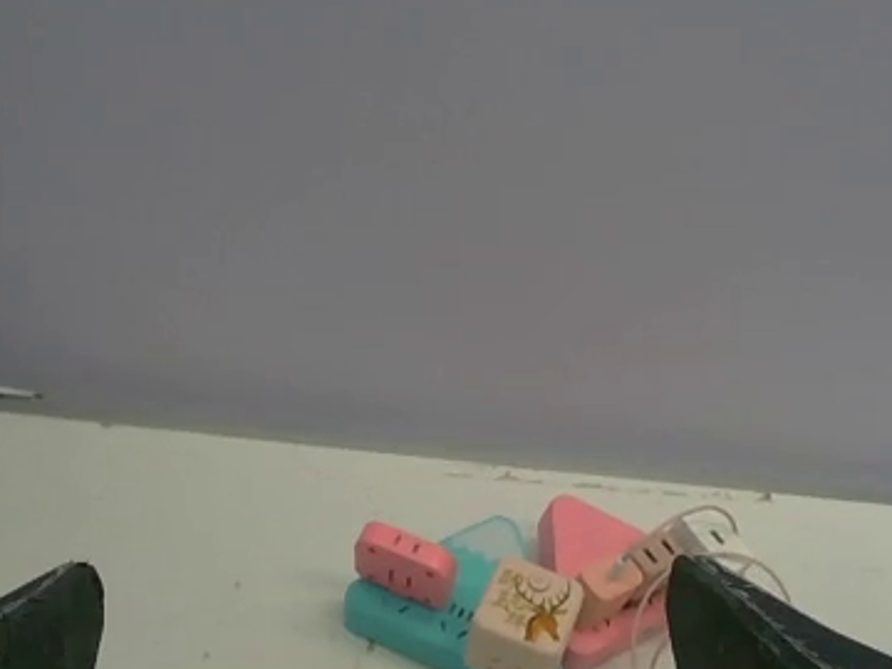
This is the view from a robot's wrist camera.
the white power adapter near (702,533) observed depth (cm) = 75.3
